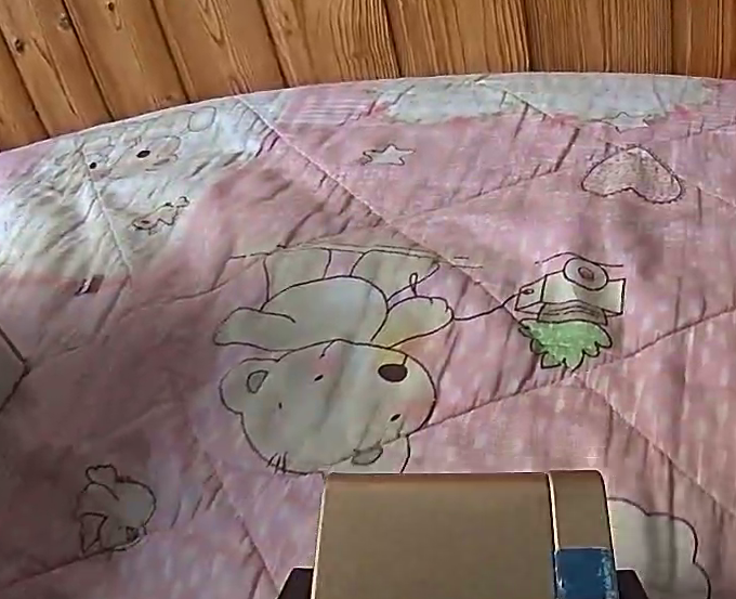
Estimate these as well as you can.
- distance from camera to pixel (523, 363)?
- 220 millimetres
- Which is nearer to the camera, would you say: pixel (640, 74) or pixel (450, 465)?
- Pixel (450, 465)
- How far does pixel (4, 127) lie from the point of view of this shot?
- 602 millimetres
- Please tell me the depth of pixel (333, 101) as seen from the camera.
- 427 millimetres
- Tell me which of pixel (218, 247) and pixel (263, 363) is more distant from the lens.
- Pixel (218, 247)
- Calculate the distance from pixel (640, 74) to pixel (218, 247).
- 270 millimetres
